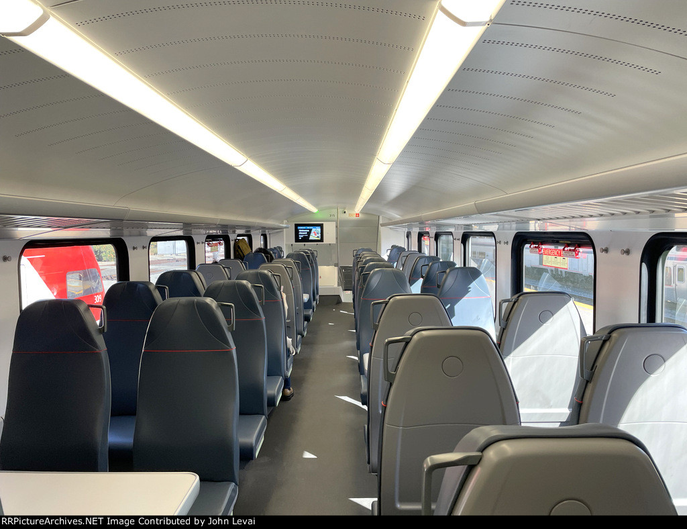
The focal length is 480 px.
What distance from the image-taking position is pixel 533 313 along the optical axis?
3617mm

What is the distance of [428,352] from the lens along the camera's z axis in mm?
2215

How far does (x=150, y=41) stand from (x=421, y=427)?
2.18 meters

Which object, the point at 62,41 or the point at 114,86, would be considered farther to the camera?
the point at 114,86

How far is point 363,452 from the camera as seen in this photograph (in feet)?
15.3

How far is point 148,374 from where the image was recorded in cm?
293

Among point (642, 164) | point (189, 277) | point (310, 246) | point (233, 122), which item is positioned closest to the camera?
point (642, 164)

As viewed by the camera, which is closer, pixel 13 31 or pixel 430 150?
pixel 13 31

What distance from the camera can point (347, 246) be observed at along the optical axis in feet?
62.9

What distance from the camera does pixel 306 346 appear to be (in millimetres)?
9312

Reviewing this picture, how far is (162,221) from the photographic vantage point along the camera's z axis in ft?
17.3

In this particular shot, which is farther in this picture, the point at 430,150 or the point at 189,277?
the point at 189,277

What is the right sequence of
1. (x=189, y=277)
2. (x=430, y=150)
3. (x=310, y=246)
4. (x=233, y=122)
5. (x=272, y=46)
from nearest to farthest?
(x=272, y=46) < (x=233, y=122) < (x=430, y=150) < (x=189, y=277) < (x=310, y=246)

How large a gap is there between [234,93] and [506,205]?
91.0 inches

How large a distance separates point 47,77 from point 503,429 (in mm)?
2404

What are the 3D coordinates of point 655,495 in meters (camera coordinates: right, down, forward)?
(0.64, 0.47, 0.98)

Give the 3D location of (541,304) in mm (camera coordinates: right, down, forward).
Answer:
(1505, 303, 3607)

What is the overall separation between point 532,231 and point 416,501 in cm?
485

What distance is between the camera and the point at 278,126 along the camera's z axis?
4.03m

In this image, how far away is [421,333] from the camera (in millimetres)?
2207

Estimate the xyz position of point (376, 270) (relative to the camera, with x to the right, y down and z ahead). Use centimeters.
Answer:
(40, 8, 586)

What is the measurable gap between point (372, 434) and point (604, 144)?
236 centimetres

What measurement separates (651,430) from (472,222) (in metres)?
4.74
